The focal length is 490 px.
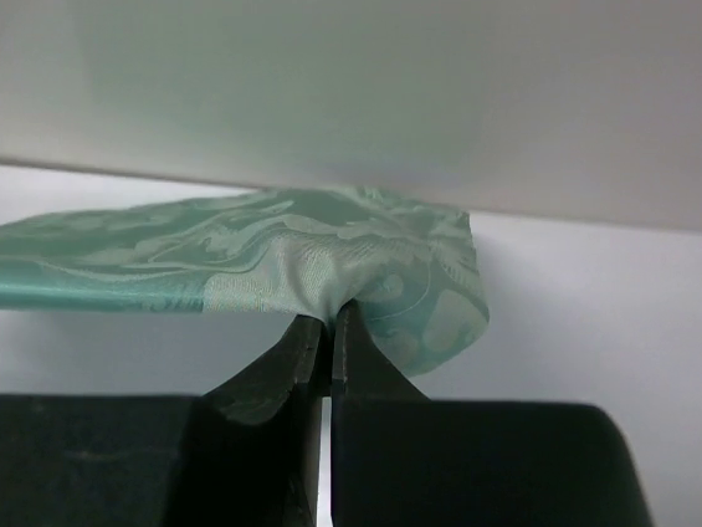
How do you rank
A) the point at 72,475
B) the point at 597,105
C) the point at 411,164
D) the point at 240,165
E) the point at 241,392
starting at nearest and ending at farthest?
the point at 72,475, the point at 241,392, the point at 597,105, the point at 411,164, the point at 240,165

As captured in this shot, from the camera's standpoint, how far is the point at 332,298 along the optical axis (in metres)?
0.134

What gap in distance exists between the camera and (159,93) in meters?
0.466

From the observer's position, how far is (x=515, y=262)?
48.6 cm

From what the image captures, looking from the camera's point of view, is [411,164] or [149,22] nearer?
[149,22]

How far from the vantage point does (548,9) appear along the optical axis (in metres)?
0.300

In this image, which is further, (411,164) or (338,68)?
(411,164)

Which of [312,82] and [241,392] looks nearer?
[241,392]

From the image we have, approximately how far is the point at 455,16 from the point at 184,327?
0.370m

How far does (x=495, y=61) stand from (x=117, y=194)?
472mm

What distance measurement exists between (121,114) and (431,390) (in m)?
0.425

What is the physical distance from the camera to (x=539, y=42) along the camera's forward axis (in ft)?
1.063

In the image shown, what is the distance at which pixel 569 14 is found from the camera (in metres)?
0.300

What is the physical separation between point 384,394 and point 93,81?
507 mm

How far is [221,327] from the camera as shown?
18.95 inches

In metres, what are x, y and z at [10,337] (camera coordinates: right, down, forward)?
(-0.375, 0.081, 0.535)

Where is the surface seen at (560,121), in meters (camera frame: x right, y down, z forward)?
(0.170, -0.115, 0.389)

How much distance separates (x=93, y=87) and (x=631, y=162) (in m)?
0.511

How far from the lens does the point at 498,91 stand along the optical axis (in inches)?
14.64

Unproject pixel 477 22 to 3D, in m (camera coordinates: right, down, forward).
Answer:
(0.085, -0.161, 0.320)

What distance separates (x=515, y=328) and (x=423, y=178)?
0.176 meters

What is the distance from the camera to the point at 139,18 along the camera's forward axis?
37.9 centimetres

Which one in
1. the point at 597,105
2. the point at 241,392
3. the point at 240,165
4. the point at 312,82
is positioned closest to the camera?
the point at 241,392
